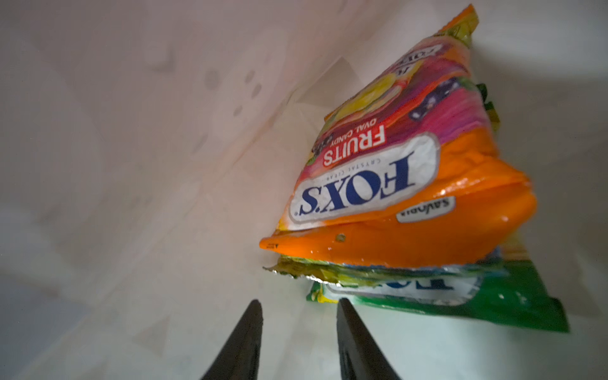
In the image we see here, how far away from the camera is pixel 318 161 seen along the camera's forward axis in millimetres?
159

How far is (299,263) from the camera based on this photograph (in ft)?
0.482

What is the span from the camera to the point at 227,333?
0.535 feet

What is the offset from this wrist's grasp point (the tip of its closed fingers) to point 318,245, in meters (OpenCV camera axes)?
(0.012, -0.020, 0.027)

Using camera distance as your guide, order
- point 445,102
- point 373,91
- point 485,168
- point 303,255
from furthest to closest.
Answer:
1. point 373,91
2. point 303,255
3. point 445,102
4. point 485,168

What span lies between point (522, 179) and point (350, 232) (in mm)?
68

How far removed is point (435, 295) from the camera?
0.100m

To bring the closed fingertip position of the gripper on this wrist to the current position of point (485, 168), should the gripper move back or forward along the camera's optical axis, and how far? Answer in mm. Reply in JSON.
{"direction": "back", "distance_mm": 18}

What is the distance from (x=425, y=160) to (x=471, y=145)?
1.7 cm

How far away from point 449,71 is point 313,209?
0.102 m

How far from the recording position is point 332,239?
117 millimetres

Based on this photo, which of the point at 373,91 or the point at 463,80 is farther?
the point at 373,91

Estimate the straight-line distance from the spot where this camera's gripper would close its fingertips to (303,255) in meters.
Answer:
0.035

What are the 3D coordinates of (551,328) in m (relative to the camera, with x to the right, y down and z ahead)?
(0.086, 0.045, 0.073)

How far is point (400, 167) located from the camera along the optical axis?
10.6cm

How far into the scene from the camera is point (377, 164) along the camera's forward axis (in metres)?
0.117

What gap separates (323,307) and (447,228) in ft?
0.419

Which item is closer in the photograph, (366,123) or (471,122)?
(471,122)

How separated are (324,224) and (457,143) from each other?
75 mm

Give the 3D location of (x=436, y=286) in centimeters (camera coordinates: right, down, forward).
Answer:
(6.4, 4.2, 9.9)

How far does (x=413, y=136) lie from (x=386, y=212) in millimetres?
39

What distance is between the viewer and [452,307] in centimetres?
9.5

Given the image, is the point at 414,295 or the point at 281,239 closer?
the point at 414,295

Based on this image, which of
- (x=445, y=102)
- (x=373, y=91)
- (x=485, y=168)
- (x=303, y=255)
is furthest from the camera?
(x=373, y=91)

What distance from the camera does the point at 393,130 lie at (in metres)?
0.119

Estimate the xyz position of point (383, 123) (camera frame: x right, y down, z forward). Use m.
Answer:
(0.050, -0.037, 0.126)
